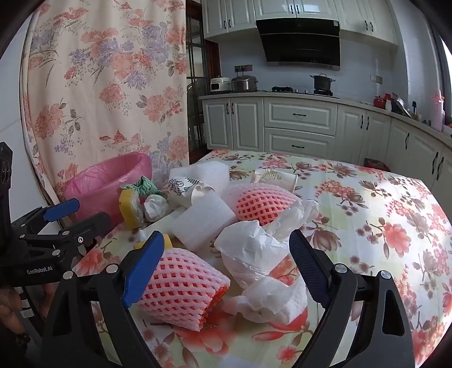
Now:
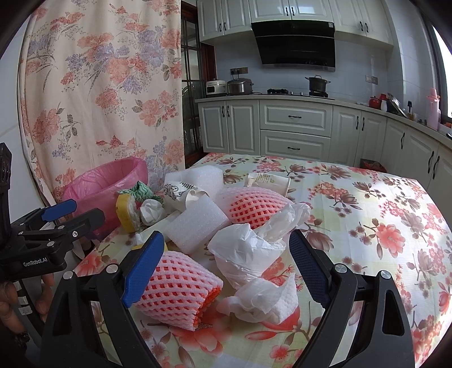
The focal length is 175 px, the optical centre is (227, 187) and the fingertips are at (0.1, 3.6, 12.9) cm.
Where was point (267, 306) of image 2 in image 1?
[277, 306]
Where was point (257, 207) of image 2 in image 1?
[265, 204]
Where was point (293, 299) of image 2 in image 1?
[302, 298]
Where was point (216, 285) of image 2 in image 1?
[223, 284]
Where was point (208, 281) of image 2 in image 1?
[216, 280]
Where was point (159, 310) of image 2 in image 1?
[163, 310]
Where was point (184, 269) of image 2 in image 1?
[190, 267]
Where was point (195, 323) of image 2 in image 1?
[200, 324]
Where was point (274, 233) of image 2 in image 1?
[283, 230]
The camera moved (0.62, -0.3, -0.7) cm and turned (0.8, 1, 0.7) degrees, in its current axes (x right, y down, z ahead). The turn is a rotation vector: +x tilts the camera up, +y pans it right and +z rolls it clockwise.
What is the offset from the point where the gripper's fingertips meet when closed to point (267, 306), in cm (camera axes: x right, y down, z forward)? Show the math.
Same point in image 1: (277, 306)
Lens distortion: too large to triangulate
Depth by eye ≈ 12.4 cm
Right of the camera ≈ 3.5 cm
Down from the camera ≈ 10.4 cm
Offset = (right, down, depth) - fingertips = (3.5, 10.4, 12.4) - (0.1, 3.6, 12.9) = (3.4, 6.8, -0.5) cm
Between the fingers? no
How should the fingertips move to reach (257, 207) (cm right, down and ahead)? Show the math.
Same point in image 1: (265, 204)
Lens distortion: small
Corrected for the turn = (265, 204) rotated by (-0.8, -1, -0.7) degrees = (262, 206)
Disparity in x = 262 - 257 = 5 px, too small to triangulate
Depth by eye ≈ 24.7 cm
Right of the camera ≈ 4.4 cm
Down from the camera ≈ 2.9 cm
Offset = (right, down, depth) - fingertips = (4.4, 2.9, 24.7) - (0.1, 3.6, 12.9) = (4.3, -0.7, 11.8) cm
Between the fingers? no
